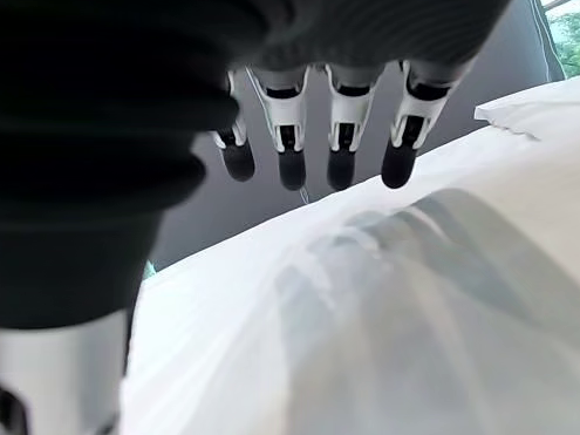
Depth to point column 394, row 324, please. Give it in cm.
14.8 centimetres
What's the z-distance of point column 400, row 124 from the camera in cm?
14.8 centimetres
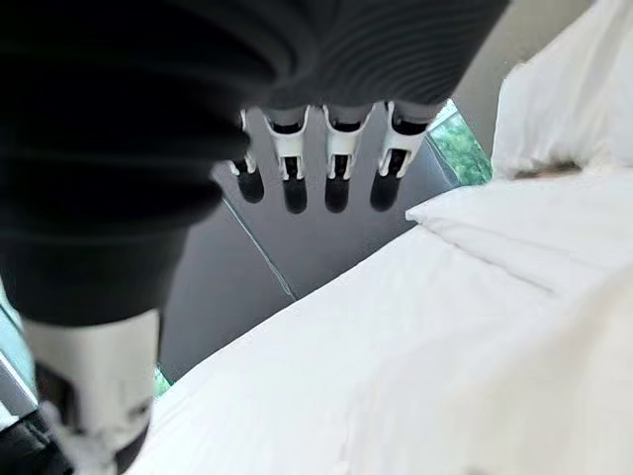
Depth to point column 151, row 303, please. Give it in cm.
6.1 centimetres
What's the z-distance of point column 355, row 424 from the camera in cm?
32.6 centimetres
